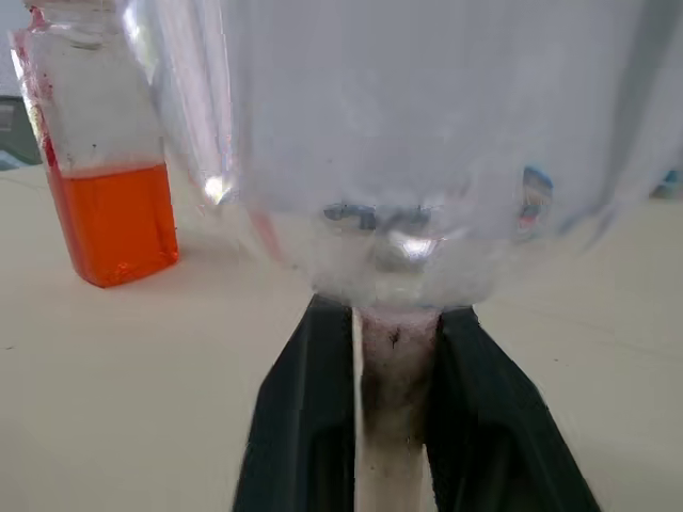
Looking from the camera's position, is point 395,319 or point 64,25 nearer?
point 395,319

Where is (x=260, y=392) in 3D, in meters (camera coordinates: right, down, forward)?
(-0.011, 0.020, 0.060)

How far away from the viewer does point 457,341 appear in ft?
0.228

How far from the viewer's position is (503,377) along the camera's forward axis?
0.064 m

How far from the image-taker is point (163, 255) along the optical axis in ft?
0.835

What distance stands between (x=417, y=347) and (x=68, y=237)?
0.233 metres

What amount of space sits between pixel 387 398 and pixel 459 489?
1.6 cm

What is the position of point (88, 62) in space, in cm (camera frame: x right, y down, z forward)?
(-12.5, -9.6, 20.7)

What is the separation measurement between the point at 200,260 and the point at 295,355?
0.223 meters

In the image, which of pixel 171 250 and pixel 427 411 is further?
pixel 171 250

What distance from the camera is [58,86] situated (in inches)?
8.00

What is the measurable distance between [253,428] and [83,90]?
218 mm

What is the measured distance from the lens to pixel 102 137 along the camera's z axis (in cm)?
21.7

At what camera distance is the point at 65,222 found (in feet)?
0.749

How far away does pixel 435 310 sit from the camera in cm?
6.7

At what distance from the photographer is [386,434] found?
69 mm

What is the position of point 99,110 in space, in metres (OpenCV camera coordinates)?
(-0.122, -0.074, 0.214)

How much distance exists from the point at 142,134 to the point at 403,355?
0.705 ft

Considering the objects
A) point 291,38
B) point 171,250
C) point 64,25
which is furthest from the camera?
point 171,250

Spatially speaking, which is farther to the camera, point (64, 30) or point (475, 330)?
point (64, 30)

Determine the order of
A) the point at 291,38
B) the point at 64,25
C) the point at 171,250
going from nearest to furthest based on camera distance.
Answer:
the point at 291,38, the point at 64,25, the point at 171,250

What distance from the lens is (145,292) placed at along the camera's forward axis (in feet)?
0.760

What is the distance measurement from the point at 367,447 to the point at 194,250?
23.9cm
